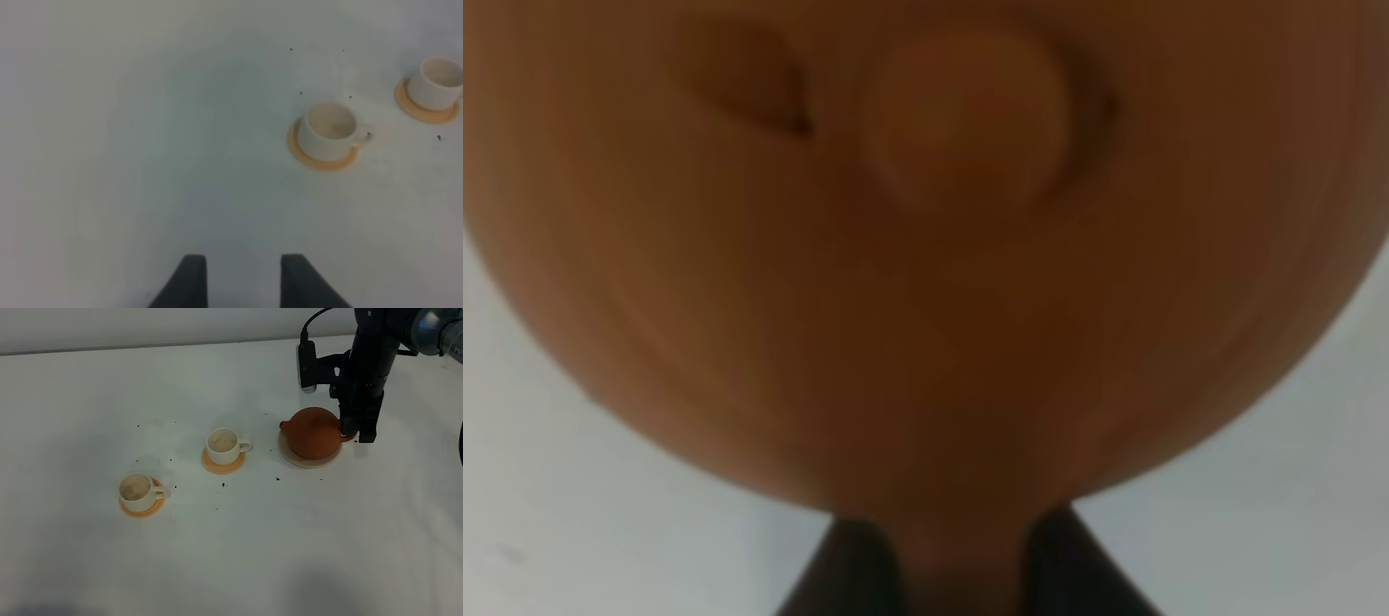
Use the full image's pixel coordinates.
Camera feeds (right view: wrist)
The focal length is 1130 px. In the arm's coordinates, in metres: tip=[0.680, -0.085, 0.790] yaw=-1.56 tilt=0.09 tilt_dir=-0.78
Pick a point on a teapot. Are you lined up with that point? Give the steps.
Teapot: at (926, 138)
Spot straight below the gripper: (947, 549)
Offset right in the image ≈ 0.000 m
Offset up in the image ≈ 0.038 m
Image right, in the arm's axes = (cos(yaw), sin(yaw)) = (cos(-1.56), sin(-1.56)) = (0.011, -1.000)
Image up, in the arm's axes = (-sin(yaw), cos(yaw)) = (1.000, 0.011)
Move = offset right · image right + offset up · image up = 0.000 · (0.011, -1.000) + 0.038 · (1.000, 0.011) = (0.038, 0.000) m
Target = tip + move = (0.680, -0.085) + (0.038, 0.000) = (0.718, -0.085) m
Length of the move = √(0.038² + 0.000²) = 0.038 m
Lined up (within 0.02 m)? 0.038 ≥ 0.02, so no
